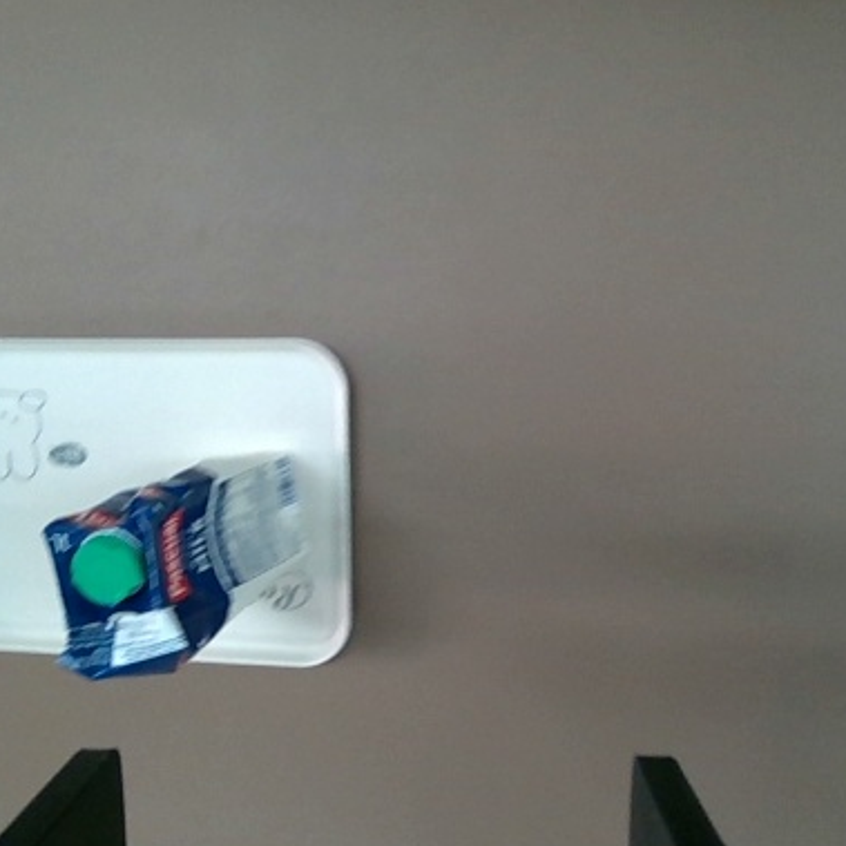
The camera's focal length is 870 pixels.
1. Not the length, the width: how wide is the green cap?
3.5 cm
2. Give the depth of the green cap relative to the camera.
39.4 cm
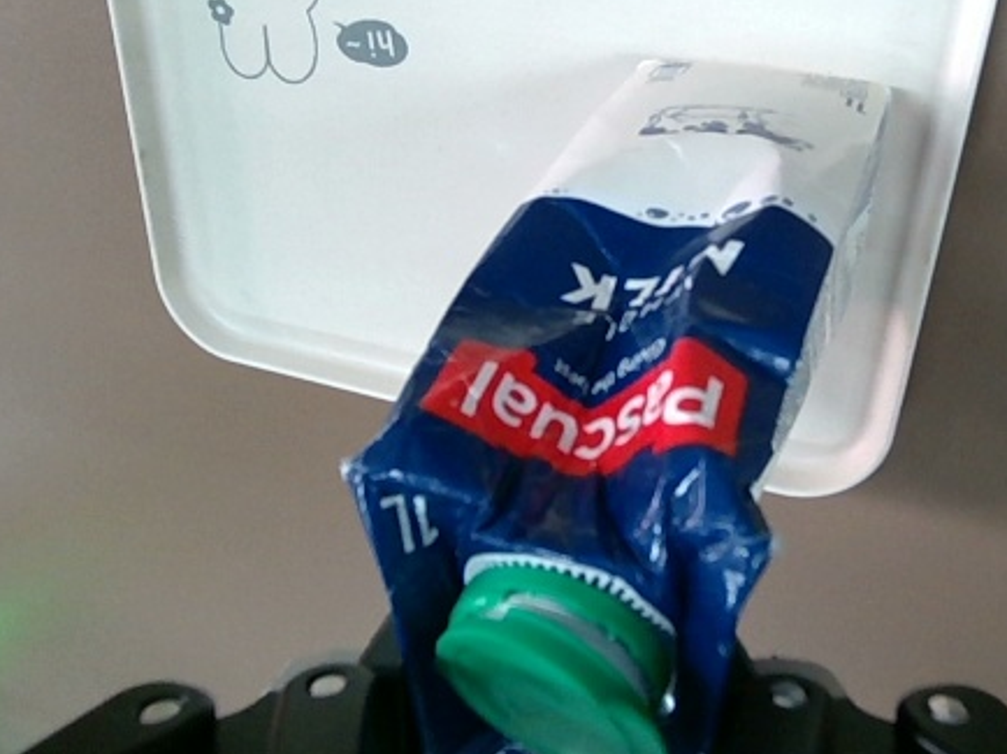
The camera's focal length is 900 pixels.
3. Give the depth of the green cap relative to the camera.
11.0 cm
